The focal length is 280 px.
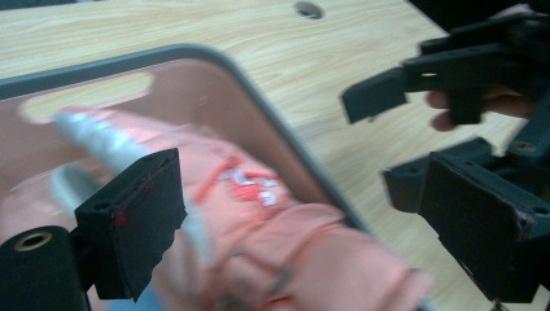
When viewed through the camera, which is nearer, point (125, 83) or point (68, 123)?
point (68, 123)

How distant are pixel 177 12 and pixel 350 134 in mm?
277

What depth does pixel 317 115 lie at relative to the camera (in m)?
0.333

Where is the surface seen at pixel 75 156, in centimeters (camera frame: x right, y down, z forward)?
(-16.1, 0.0, 22.5)

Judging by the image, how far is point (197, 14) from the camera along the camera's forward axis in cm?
37.8

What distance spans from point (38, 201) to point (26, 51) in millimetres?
172

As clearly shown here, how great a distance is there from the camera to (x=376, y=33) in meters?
0.473

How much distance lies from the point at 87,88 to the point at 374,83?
0.266 meters

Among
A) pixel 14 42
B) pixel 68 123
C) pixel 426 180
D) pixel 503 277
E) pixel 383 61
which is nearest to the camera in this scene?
pixel 503 277

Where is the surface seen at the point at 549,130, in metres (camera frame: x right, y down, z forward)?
(0.097, -0.009, 0.099)

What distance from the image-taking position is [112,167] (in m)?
0.165

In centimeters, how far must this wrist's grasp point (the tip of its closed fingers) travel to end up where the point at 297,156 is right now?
7.8

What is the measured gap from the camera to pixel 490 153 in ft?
0.335

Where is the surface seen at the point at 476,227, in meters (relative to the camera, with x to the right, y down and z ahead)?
(0.051, 0.018, 0.071)

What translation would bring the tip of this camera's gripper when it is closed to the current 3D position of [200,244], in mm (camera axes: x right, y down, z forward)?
(-47, 37, 29)

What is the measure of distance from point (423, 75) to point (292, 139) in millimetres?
88

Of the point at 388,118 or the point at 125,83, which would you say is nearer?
the point at 125,83

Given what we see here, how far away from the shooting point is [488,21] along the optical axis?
0.524ft

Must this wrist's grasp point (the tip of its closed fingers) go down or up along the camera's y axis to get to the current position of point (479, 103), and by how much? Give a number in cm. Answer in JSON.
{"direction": "up", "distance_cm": 3.8}

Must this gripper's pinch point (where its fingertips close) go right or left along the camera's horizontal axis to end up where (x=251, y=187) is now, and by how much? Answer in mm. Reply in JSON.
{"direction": "left", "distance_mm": 23}

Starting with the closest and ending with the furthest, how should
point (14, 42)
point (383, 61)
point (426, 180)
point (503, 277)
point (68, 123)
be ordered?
point (503, 277) → point (426, 180) → point (68, 123) → point (14, 42) → point (383, 61)

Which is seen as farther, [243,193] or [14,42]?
[14,42]

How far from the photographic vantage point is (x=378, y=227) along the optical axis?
0.274m

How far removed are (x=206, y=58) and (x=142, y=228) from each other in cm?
17.7

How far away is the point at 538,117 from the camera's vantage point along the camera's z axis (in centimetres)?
10.4

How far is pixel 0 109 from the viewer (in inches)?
6.72

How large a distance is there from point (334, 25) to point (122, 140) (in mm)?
396
